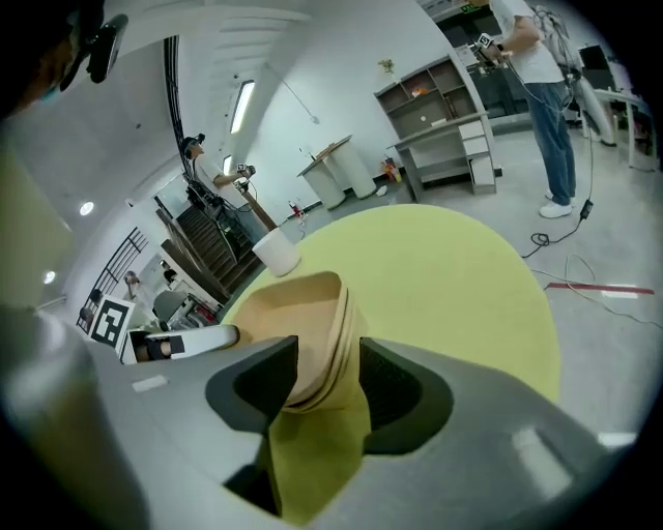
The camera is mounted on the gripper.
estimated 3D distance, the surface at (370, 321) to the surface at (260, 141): 3711 mm.
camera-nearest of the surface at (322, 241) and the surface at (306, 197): The surface at (322, 241).
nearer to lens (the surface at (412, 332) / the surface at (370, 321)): The surface at (412, 332).
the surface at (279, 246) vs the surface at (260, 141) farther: The surface at (260, 141).
